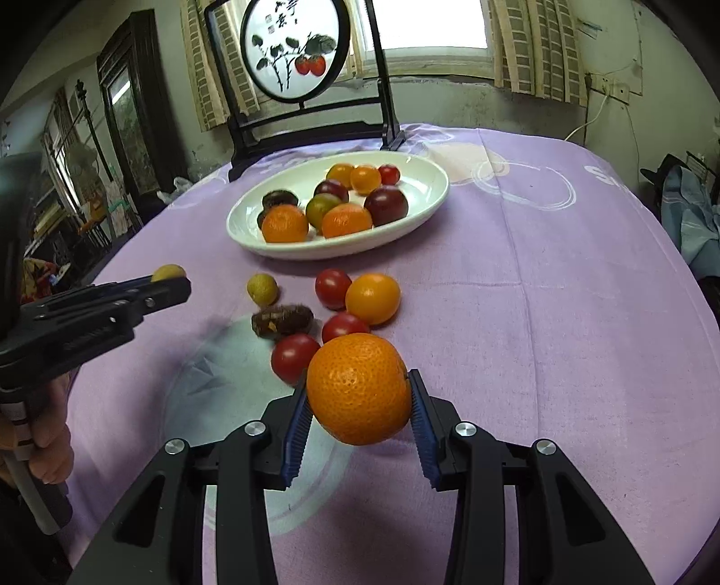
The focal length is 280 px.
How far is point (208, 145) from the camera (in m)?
1.197
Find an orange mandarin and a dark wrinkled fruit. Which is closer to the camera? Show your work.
Orange mandarin: pixel (358, 388), depth ≈ 9.0 cm
Dark wrinkled fruit: pixel (282, 318), depth ≈ 16.4 cm
Comparison: 9.0 < 16.4
Closer to the camera: orange mandarin
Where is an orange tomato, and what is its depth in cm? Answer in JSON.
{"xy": [372, 298], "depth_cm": 17.5}
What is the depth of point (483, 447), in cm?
6.5
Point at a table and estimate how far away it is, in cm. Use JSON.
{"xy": [562, 315], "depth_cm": 16.5}
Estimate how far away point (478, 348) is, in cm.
16.6
